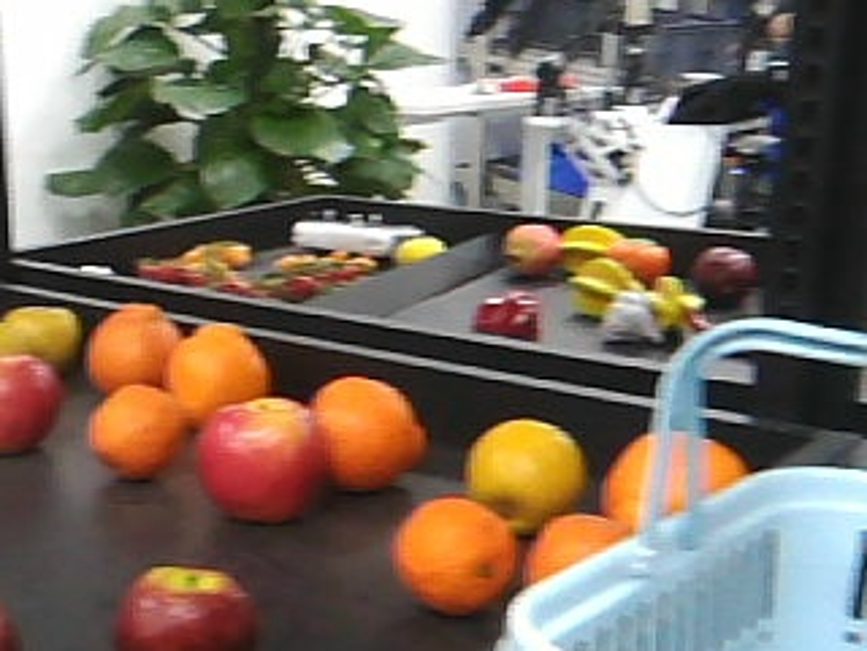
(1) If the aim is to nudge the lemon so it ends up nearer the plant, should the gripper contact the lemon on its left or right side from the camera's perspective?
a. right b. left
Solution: a
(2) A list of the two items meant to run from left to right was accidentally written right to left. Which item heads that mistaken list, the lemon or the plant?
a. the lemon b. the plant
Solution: a
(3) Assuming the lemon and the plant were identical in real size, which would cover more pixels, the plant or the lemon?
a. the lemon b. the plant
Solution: a
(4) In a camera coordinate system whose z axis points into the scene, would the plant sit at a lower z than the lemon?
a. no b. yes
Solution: a
